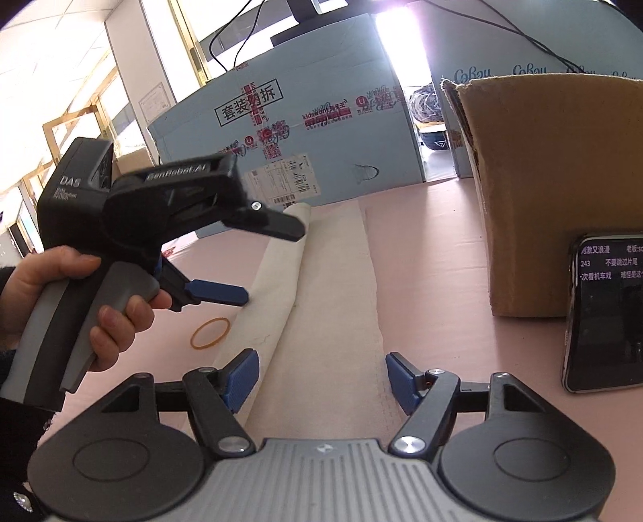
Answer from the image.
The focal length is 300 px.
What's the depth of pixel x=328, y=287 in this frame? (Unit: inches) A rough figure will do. approximately 10 in
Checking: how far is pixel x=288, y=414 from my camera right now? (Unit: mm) approximately 156 mm
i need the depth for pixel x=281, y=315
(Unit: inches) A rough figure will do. approximately 9 in
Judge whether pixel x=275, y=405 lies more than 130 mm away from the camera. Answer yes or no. yes
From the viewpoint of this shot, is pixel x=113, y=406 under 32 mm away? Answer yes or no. no
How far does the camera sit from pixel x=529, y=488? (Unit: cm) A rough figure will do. approximately 4 cm
